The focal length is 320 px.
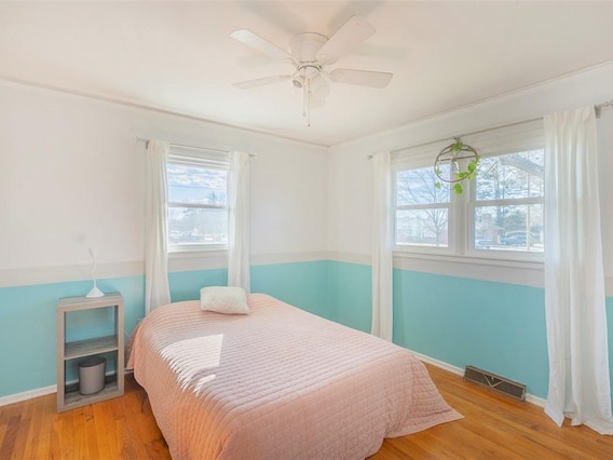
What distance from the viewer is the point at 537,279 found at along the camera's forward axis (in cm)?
246

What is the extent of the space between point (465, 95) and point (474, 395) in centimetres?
244

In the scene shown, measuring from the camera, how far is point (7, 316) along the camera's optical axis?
2.44 m

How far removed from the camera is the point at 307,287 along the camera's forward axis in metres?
4.13

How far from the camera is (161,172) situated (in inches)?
117

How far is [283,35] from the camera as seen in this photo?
1829 millimetres

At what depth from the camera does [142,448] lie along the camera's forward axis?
1.96 metres

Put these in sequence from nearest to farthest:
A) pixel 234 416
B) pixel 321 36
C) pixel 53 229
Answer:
pixel 234 416
pixel 321 36
pixel 53 229

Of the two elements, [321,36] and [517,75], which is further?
[517,75]

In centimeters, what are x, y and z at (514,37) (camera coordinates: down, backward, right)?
(-110, -183, 118)

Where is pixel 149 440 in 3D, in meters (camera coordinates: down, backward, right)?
(1.33, -2.04, -0.99)

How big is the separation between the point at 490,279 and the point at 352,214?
1751mm

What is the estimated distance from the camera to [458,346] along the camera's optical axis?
2.97 meters

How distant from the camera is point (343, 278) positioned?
4.15 m

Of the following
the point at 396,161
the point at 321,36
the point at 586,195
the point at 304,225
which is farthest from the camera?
the point at 304,225

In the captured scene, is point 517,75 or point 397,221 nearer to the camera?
point 517,75

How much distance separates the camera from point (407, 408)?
6.82 feet

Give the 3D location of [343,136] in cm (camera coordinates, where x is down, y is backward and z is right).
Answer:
(-113, -390, 45)

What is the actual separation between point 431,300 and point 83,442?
2935mm

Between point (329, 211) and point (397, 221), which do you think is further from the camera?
point (329, 211)

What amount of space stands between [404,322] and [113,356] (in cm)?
280

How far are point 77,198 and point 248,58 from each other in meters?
1.85

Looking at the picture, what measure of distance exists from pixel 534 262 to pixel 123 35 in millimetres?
3182
